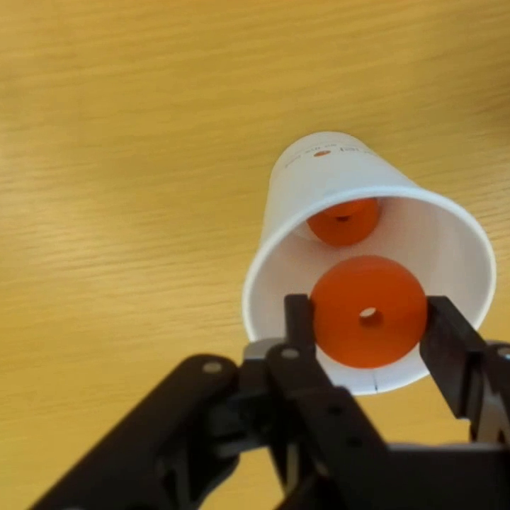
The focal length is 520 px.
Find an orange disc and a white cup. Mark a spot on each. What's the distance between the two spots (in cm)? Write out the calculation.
Orange disc: pixel (367, 296), depth ≈ 15.6 cm
White cup: pixel (330, 172), depth ≈ 18.1 cm
Difference in the image plane ≈ 4.2 cm
Depth difference = 18.1 - 15.6 = 2.5 cm
Total distance = sqrt(difference in the image plane^2 + depth difference^2) = sqrt(4.2^2 + 2.5^2) = 4.9 cm
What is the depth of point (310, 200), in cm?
15.7
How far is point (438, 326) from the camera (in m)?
0.154
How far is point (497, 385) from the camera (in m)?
0.110
